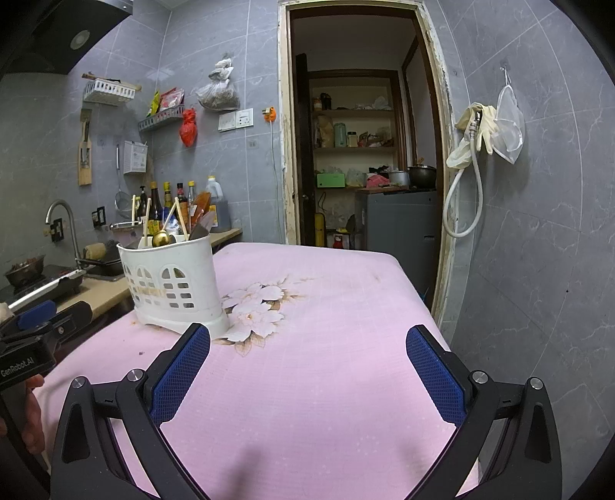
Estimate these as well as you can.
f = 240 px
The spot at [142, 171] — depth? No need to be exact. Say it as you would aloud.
eighty-nine centimetres

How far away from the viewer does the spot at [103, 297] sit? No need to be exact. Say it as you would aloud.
thirty-seven centimetres

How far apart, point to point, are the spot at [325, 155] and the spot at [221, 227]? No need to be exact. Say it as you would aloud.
one hundred fifty-two centimetres

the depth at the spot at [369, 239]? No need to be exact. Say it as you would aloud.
one hundred thirty-two centimetres

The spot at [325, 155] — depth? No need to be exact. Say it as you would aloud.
two hundred eleven centimetres

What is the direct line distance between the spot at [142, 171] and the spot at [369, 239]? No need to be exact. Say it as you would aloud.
one hundred twenty-eight centimetres

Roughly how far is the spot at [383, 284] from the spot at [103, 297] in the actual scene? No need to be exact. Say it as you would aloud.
fifty-eight centimetres

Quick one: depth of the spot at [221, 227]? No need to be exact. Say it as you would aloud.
ninety-seven centimetres

